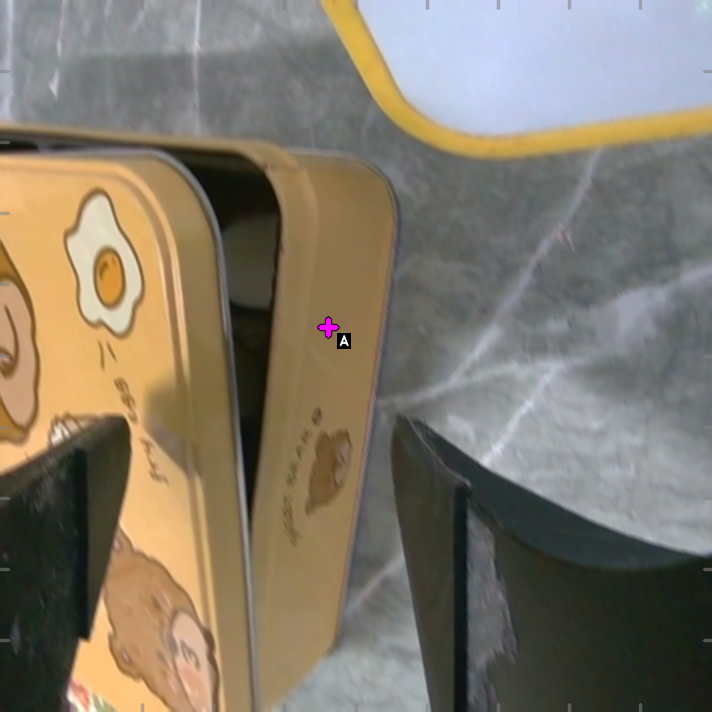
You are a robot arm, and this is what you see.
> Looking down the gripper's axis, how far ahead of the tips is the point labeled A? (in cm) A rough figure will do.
3 cm
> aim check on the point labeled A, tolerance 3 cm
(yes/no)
Yes
